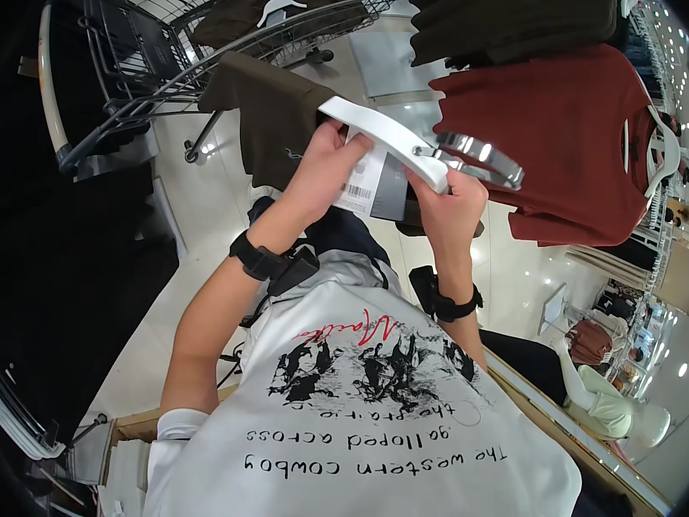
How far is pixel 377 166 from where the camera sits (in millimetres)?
268

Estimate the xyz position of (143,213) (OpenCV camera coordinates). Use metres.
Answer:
(-0.977, -0.220, 0.994)

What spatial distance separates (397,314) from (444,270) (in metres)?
0.083

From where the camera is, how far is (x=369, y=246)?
1.807ft

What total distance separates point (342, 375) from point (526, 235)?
0.594 meters

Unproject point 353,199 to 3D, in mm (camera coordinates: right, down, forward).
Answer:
(10, -65, 288)

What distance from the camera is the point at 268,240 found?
26.4 cm

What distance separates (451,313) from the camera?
0.306 metres

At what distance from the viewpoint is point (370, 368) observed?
245 millimetres

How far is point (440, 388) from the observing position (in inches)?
8.28

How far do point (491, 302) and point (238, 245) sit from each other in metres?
2.561

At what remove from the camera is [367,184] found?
27.7 centimetres

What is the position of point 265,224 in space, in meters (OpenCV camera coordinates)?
(-0.080, -0.034, 0.257)

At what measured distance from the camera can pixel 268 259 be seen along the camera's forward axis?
0.871 feet

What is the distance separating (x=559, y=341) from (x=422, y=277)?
131.0cm

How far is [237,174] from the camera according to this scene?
3.589 ft
